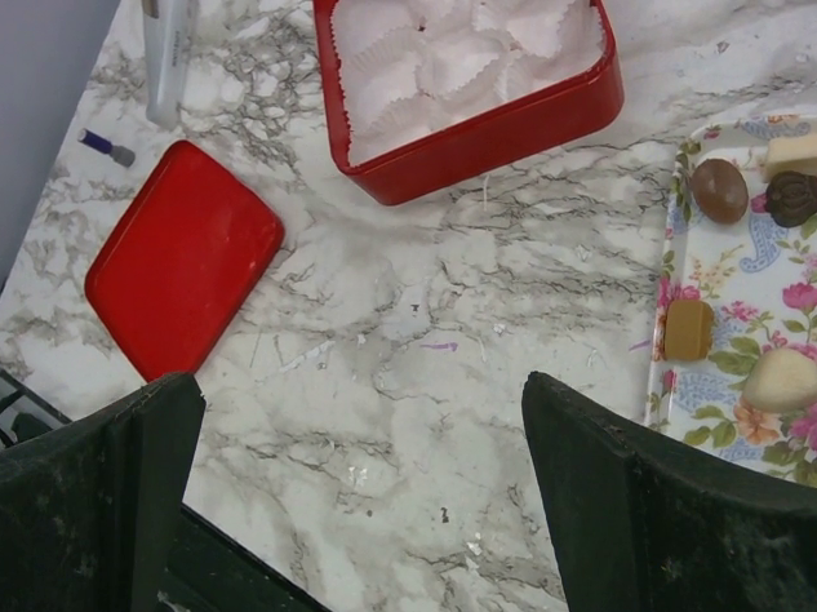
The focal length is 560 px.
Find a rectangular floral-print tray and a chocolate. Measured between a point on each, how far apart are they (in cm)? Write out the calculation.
Rectangular floral-print tray: at (784, 280), depth ≈ 28.7 cm
Chocolate: at (719, 187), depth ≈ 29.3 cm
Offset across the image ≈ 5.8 cm
Depth offset = 29.3 - 28.7 = 0.6 cm
Total distance = √(offset across the image² + depth offset²) = √(5.8² + 0.6²) = 5.8 cm
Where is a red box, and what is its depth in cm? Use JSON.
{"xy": [574, 106], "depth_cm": 32.8}
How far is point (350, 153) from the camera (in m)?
0.40
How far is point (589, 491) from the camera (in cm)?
10.2
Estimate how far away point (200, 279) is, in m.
0.49
